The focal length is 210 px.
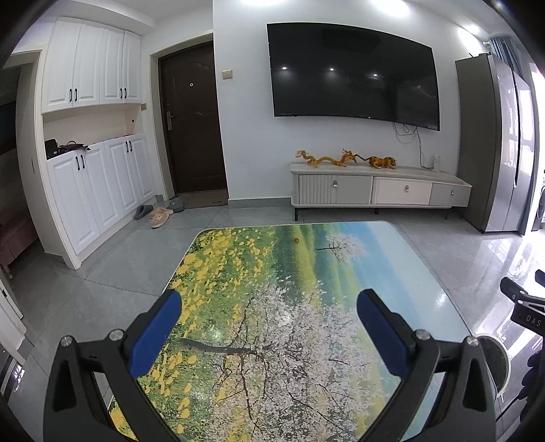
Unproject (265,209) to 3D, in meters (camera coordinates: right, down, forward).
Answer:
(-0.041, -0.178, 1.923)

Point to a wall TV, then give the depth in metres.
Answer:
(351, 75), 1.263 metres

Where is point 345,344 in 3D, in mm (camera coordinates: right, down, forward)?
(112, 170, 261)

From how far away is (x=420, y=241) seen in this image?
4.149 feet

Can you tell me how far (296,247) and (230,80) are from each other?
1.684m

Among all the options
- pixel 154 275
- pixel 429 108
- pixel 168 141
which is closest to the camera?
pixel 154 275

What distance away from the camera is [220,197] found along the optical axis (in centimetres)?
231.1

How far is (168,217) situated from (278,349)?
6.617 feet

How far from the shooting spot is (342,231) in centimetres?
55.1

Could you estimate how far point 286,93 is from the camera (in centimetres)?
140.1

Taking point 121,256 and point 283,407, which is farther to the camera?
point 121,256

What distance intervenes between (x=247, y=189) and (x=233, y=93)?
904 millimetres

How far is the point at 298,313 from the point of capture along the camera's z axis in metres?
0.328

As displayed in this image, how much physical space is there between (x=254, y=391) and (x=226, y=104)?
1903 mm

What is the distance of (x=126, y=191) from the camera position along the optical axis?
1880 mm

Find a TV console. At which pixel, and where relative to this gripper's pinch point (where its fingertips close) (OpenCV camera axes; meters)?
[375,189], offset (0.838, -0.353, 1.360)

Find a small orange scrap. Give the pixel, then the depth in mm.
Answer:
[296,240], 527 mm

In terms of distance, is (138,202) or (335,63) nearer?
(335,63)

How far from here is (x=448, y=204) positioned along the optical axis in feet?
4.687

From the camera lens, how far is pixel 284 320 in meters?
0.318
